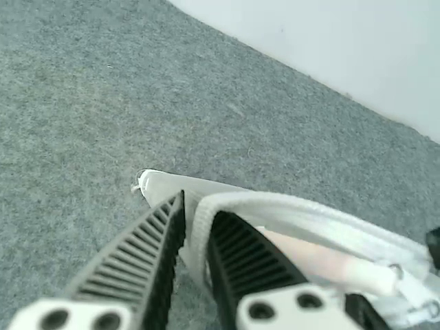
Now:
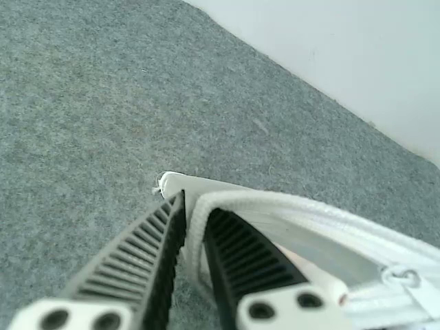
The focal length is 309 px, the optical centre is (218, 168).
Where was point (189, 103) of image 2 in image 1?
[160, 94]
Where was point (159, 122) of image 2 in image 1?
[130, 117]
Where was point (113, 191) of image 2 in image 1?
[90, 191]
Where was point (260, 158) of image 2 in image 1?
[238, 142]
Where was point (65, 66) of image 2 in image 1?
[27, 70]
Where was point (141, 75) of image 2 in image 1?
[107, 72]
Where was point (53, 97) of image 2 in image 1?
[17, 104]
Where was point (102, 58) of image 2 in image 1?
[65, 58]
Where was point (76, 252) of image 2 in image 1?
[58, 256]
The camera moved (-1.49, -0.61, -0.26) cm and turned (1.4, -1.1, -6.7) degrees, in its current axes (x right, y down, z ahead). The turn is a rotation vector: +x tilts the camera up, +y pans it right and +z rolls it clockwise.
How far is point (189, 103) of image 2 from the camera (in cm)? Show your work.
Match in image 1: (160, 94)
Lens distortion: small
With the camera's turn undone = (160, 94) rotated by (-1.4, 1.1, 6.7) degrees = (175, 96)
Shift in x = 175 - 189 = -14 px
Pixels from centre = 175 - 218 = -43 px
Depth = (focal length · move right - pixels from centre · move ahead) / shift = (309 · (-1.49) - (-43) · (-0.26)) / (-14) = (-460.41 - 11.18) / (-14) = -471.59 / (-14) = 33.7 cm
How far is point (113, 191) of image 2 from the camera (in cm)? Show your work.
Match in image 1: (90, 191)
Lens distortion: small
With the camera's turn undone = (90, 191) rotated by (-1.4, 1.1, 6.7) degrees = (94, 184)
Shift in x = 94 - 113 = -19 px
Pixels from centre = 94 - 218 = -124 px
Depth = (focal length · move right - pixels from centre · move ahead) / shift = (309 · (-1.49) - (-124) · (-0.26)) / (-19) = (-460.41 - 32.24) / (-19) = -492.65 / (-19) = 25.9 cm
